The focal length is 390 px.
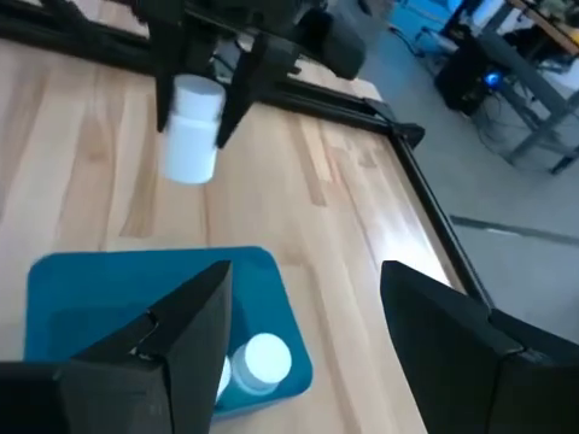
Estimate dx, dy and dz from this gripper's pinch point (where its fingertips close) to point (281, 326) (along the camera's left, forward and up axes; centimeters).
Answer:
(1.4, 21.3, -7.1)

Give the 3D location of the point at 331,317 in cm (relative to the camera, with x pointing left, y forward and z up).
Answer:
(-4.3, 41.5, -10.6)

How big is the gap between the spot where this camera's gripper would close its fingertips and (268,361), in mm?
186

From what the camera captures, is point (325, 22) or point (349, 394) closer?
point (325, 22)

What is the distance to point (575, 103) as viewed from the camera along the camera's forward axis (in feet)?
9.264

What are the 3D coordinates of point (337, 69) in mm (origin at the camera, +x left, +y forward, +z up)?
(-31, 259, 97)

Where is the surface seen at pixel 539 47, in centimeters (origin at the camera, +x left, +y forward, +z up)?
(-212.1, 334.2, 143.8)

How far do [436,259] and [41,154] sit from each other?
0.499 m

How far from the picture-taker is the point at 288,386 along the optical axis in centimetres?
28.4

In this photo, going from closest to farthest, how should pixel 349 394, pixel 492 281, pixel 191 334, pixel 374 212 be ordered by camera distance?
pixel 191 334, pixel 349 394, pixel 374 212, pixel 492 281

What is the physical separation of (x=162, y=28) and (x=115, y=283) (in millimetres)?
199

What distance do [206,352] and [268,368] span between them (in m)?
0.211

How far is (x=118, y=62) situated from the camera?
519 millimetres

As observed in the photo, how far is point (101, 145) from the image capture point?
0.431 m

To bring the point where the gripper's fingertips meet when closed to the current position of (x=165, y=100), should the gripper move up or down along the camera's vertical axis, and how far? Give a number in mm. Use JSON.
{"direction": "up", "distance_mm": 96}

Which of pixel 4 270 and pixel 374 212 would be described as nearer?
pixel 4 270

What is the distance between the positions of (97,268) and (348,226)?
31.9 centimetres

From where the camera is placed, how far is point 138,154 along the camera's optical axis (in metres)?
0.444

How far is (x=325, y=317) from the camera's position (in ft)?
1.348

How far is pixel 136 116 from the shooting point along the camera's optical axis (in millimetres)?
483

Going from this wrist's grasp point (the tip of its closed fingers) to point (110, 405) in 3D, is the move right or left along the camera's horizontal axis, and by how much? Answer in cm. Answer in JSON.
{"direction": "left", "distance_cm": 2.6}

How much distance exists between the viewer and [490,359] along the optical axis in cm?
6.4

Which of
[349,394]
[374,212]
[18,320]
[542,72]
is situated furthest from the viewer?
[542,72]

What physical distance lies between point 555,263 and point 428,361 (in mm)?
2930

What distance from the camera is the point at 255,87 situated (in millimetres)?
258

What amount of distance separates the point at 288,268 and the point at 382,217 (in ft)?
0.635

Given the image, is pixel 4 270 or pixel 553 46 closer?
pixel 4 270
